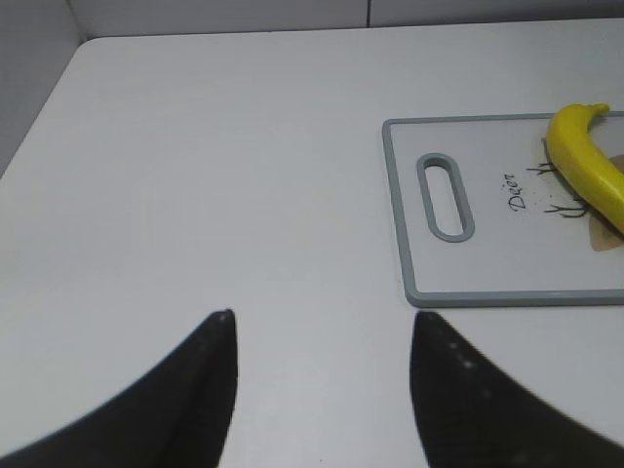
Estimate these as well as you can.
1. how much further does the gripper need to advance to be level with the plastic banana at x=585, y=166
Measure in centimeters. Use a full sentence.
The forward offset of the plastic banana at x=585, y=166 from the gripper's fingertips along the gripper's axis is 31.0 centimeters.
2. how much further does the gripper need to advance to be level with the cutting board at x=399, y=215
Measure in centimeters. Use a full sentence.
The forward offset of the cutting board at x=399, y=215 from the gripper's fingertips along the gripper's axis is 30.7 centimeters.
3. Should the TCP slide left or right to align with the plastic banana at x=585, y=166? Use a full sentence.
The plastic banana at x=585, y=166 is positioned to the gripper's right.
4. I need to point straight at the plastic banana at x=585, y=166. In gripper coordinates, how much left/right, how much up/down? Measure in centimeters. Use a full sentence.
The in-plane displacement from the gripper axis to the plastic banana at x=585, y=166 amounts to 23.2 centimeters right and 3.2 centimeters down.
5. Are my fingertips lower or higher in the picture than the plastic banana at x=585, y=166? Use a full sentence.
In the picture, the fingertips appear lower than the plastic banana at x=585, y=166.
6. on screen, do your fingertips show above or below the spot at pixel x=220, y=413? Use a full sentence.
In the image, the fingertips are above the spot at pixel x=220, y=413.
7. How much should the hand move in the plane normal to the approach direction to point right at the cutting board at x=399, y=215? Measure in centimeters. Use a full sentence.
In the gripper's frame, pointing the fingers straight at the cutting board at x=399, y=215 calls for a shift of 7.3 centimeters right and 7.7 centimeters down.
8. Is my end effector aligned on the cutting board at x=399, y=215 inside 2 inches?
no
